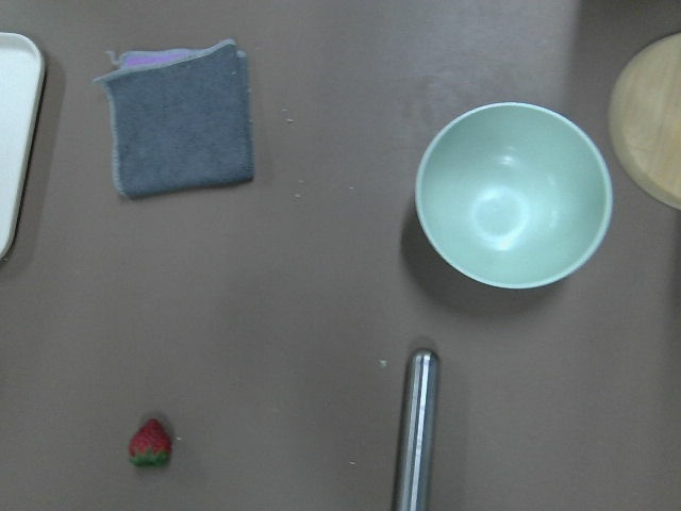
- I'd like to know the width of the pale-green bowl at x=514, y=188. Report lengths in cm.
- Somewhere near 13.4 centimetres.
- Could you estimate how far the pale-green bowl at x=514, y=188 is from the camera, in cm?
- Roughly 39.5 centimetres.
